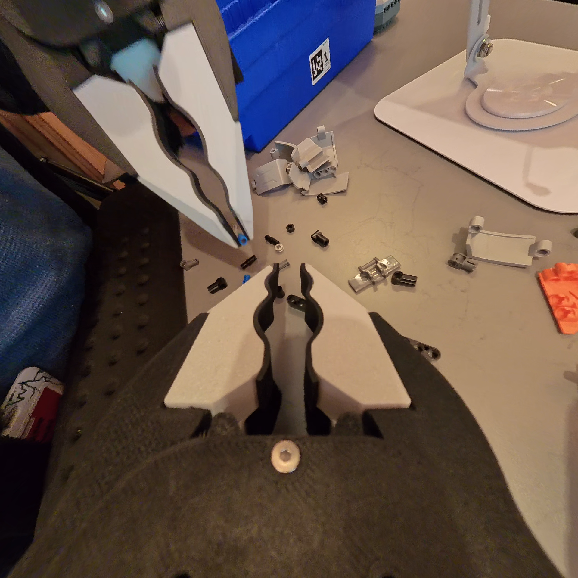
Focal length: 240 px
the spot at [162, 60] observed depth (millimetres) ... 116
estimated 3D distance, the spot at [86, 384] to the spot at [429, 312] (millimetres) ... 247
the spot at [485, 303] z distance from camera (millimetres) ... 151
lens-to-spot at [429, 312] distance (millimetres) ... 157
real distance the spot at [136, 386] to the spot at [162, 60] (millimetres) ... 146
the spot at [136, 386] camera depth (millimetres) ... 67
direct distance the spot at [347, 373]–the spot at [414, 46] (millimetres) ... 447
